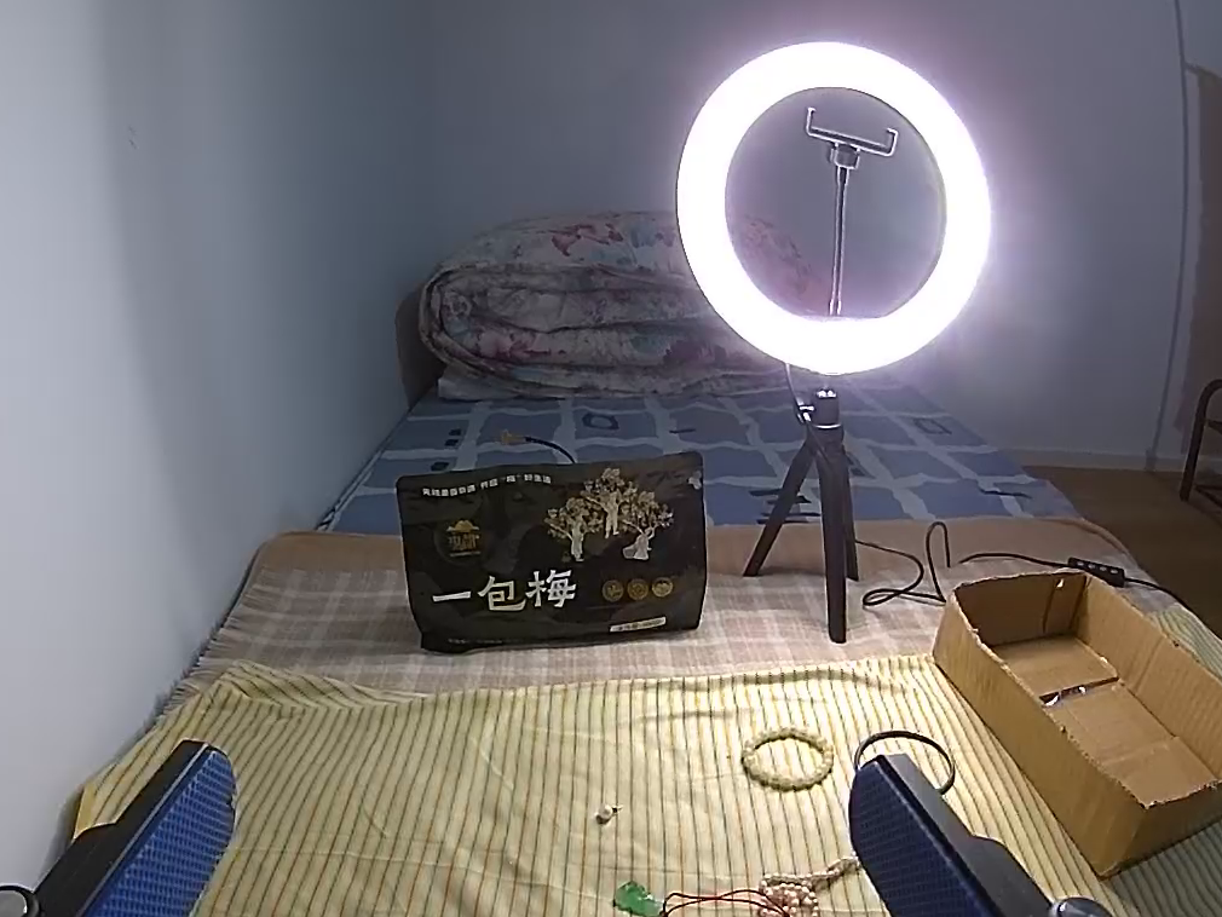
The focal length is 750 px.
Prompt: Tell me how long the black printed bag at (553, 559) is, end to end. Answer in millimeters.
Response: 236 mm.

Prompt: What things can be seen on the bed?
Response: Rolled floral quilt, ring light on a tripod, black printed bag, cardboard box, bracelets, beads, green pendant, cables

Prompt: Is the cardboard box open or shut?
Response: Open at the top

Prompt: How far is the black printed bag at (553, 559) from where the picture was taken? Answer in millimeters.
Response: 576 mm.

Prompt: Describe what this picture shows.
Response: Two blue-padded gripper jaws reach over a bed spread with striped and checked cloths, where some jewellery, a black printed bag, a cardboard box and a lit ring light sit in front of a bundled floral quilt.

